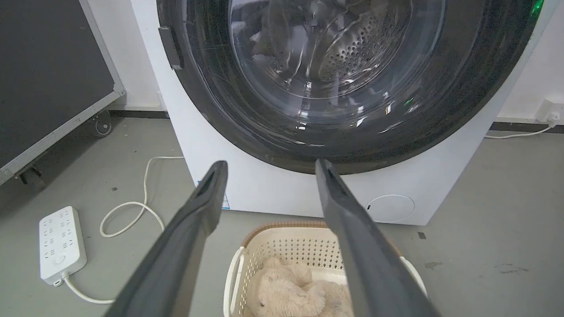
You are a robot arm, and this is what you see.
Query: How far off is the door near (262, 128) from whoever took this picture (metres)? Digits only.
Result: 0.399
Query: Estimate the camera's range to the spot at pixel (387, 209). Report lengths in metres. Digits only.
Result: 0.544
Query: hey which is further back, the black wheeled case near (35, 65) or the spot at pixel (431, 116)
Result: black wheeled case near (35, 65)
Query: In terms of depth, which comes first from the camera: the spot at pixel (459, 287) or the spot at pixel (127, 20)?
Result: spot at pixel (459, 287)
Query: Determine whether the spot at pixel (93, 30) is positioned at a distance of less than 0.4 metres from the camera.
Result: no
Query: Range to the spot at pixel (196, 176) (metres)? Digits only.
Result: 0.548
